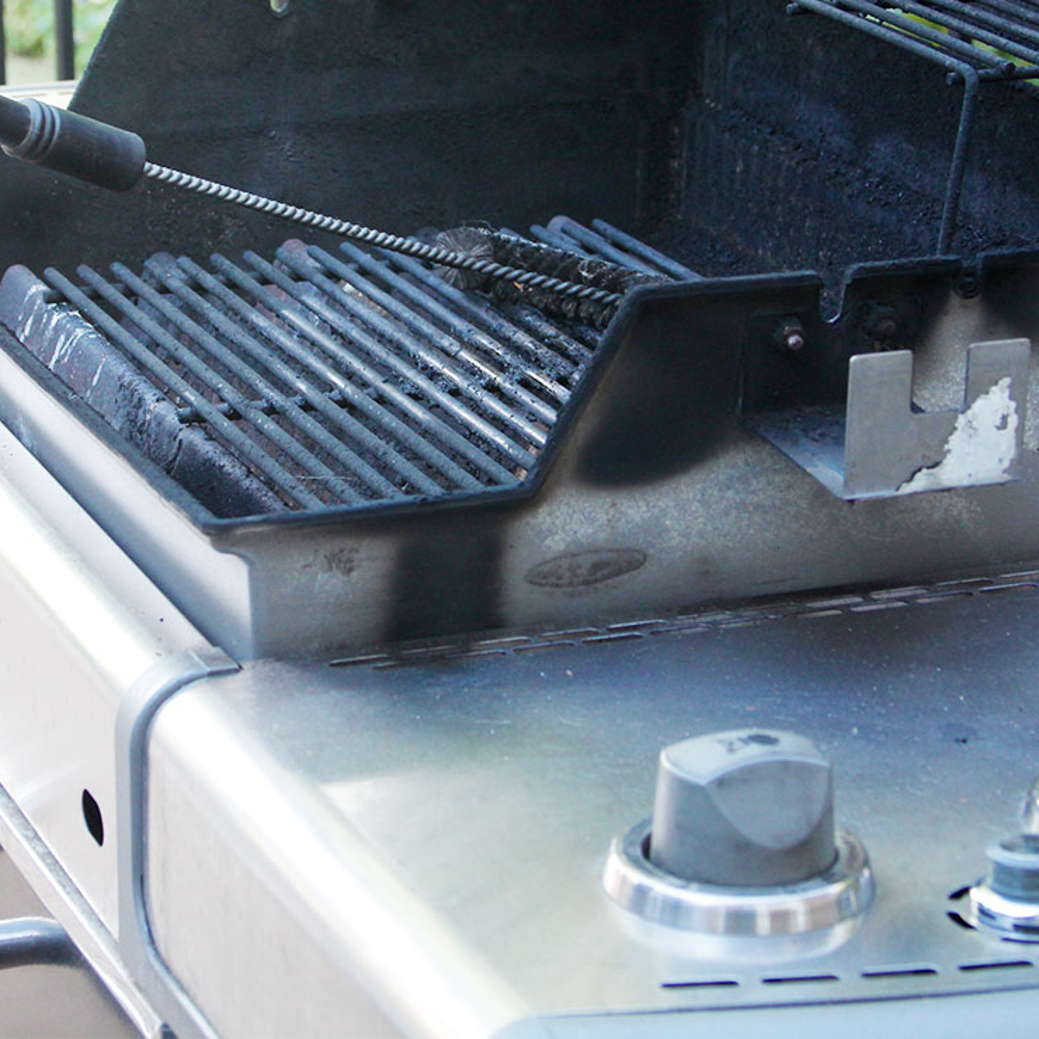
depth reading for the knob bezel ring at pixel (736, 899) ... 886 millimeters.
depth diff the grill brush at pixel (129, 169) - pixel (535, 548) ... 221 millimeters.
d_depth(pixel (303, 16), pixel (931, 767)) ... 429 millimeters.
pixel (751, 600) z-depth ... 1052 millimeters.
true distance the knob bezel ring at pixel (736, 899) to the grill brush at pixel (129, 169) ... 456 millimeters.
